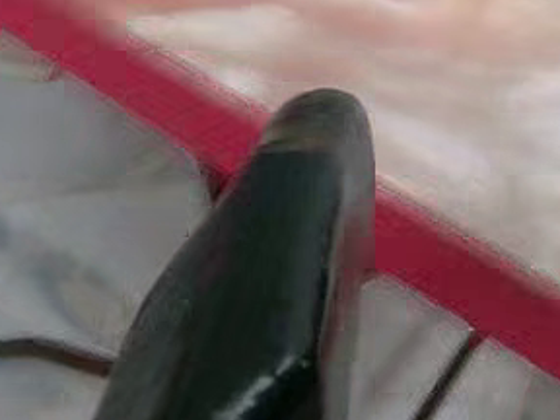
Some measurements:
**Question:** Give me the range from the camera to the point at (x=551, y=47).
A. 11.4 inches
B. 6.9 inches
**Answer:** B

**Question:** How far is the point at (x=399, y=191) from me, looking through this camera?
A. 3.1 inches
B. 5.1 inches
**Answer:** B

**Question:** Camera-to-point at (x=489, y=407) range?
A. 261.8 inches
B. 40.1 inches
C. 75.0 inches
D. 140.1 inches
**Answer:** B

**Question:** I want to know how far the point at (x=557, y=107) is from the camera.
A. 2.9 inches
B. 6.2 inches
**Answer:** B

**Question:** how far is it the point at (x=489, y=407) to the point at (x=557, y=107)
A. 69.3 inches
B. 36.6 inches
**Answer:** B

